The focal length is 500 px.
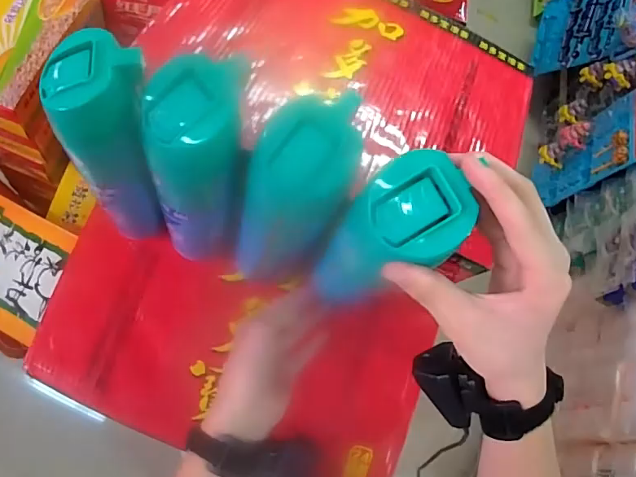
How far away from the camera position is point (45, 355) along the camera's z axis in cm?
45.2

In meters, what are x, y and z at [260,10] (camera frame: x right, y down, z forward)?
(-0.060, -0.234, 0.476)

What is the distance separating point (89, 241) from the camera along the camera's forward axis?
1.619 ft

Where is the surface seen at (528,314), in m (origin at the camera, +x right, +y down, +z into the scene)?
(0.113, 0.043, 0.252)

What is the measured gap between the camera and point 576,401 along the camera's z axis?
1.052 m

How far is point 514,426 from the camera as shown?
0.293 metres

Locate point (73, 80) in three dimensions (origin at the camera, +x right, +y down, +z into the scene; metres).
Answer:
(-0.141, -0.088, 0.253)

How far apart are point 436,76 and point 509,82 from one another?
9.0 cm

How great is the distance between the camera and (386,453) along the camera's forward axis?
502mm

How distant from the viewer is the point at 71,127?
0.912 ft

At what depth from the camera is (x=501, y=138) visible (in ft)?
1.615

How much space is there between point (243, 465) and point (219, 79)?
0.341 m

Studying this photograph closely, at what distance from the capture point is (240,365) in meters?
0.381

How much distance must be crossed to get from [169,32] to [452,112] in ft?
0.987

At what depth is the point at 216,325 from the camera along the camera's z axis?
513 mm
